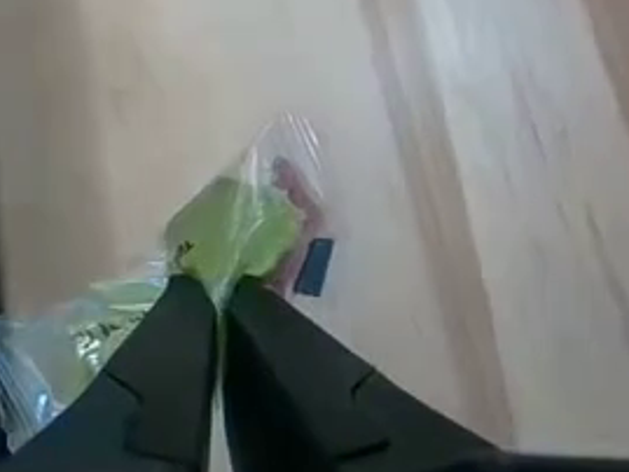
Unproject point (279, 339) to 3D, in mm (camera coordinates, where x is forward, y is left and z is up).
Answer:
(84, 4, -11)

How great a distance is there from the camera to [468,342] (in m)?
0.150

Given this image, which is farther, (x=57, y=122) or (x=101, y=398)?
(x=57, y=122)

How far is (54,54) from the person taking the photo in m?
0.154

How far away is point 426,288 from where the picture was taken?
151mm

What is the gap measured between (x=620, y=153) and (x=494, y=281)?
0.033 m

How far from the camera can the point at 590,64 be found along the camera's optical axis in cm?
15.4

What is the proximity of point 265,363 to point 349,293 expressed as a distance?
0.238 feet

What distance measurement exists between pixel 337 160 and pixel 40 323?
0.068m

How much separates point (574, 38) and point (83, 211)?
101 millimetres

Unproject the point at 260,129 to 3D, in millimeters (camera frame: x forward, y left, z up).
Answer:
(153, 11, 21)

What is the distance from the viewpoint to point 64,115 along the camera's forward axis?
0.153 m

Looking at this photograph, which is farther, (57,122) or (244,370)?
(57,122)

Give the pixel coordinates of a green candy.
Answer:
(230, 230)

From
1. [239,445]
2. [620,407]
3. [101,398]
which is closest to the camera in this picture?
[101,398]

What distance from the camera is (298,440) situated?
7.0 centimetres

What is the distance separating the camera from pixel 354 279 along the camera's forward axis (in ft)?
0.494

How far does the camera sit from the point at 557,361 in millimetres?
150
